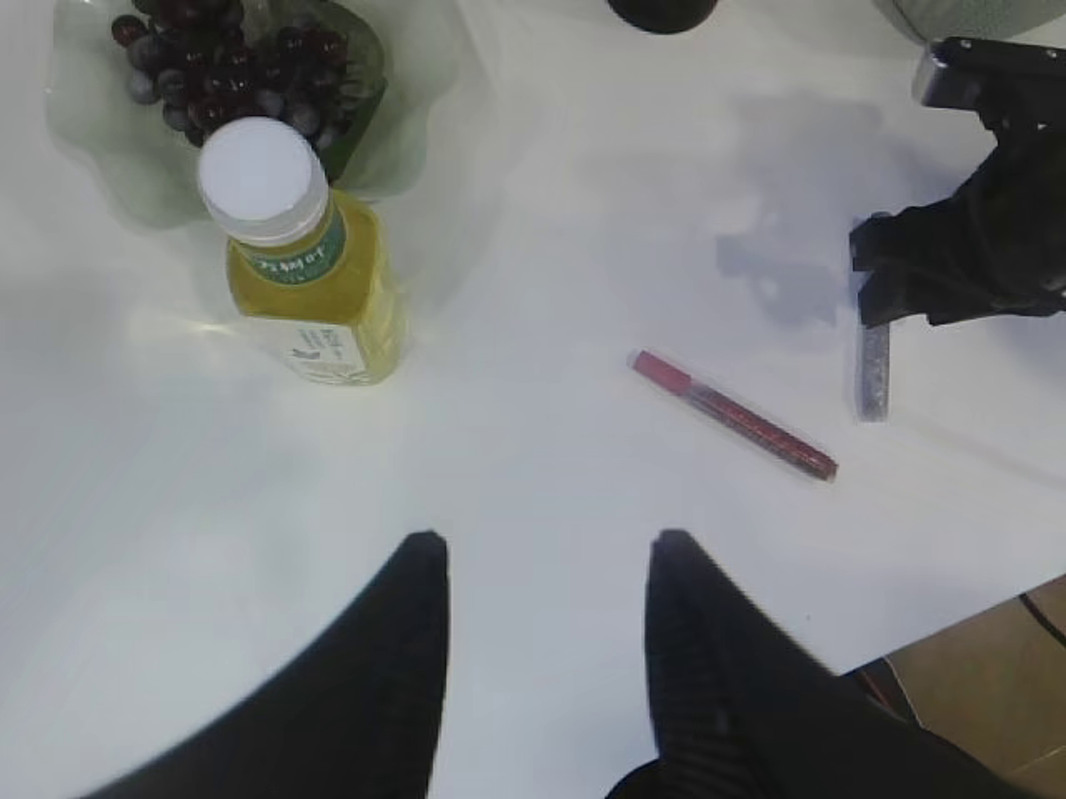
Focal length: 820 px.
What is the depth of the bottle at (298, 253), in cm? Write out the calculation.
True size ≈ 6.5 cm
Edge pixels: (229, 275), (380, 229)
Size in pixels = sqrt((380 - 229)^2 + (275 - 229)^2) = 158 px
Distance = focal length * true size / size in pixels = 820 * 6.5 / 158 = 33.7 cm
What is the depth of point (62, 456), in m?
0.448
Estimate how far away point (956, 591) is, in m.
0.466
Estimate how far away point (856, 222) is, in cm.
51.5
